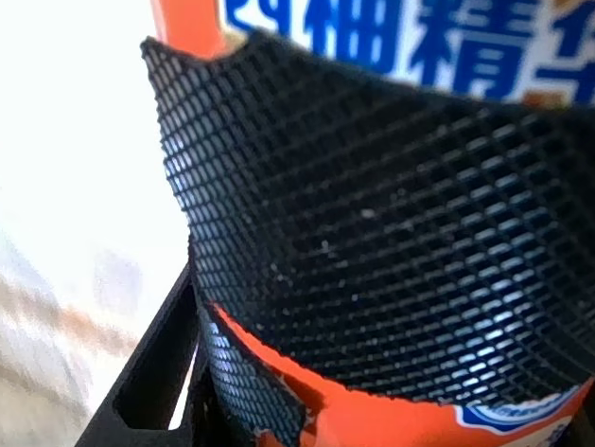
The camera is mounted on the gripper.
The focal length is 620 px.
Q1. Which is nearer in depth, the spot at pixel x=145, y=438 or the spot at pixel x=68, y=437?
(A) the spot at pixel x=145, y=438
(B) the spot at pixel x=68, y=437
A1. (A)

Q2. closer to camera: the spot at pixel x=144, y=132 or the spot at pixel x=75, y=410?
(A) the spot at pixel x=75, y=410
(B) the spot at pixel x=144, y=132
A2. (B)

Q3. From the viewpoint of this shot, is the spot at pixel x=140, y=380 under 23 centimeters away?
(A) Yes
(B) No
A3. (A)

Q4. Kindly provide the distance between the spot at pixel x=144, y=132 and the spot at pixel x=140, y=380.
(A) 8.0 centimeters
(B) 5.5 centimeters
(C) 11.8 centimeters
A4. (C)

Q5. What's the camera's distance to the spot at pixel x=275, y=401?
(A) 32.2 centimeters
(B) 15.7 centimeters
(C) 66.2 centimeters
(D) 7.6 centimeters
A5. (D)

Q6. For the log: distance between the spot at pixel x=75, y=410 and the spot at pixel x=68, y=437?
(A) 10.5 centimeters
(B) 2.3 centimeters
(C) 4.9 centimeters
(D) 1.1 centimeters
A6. (D)

